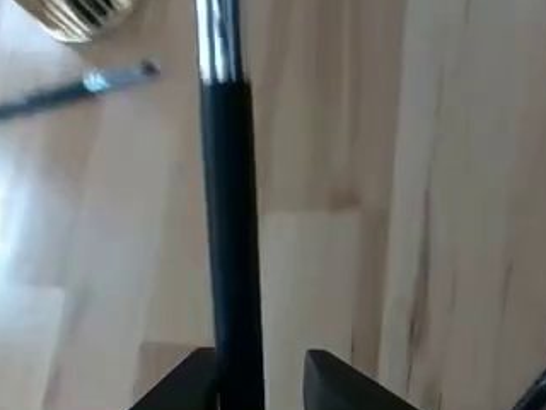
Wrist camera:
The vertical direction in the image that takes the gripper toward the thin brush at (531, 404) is down.
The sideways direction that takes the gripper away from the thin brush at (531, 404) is left.
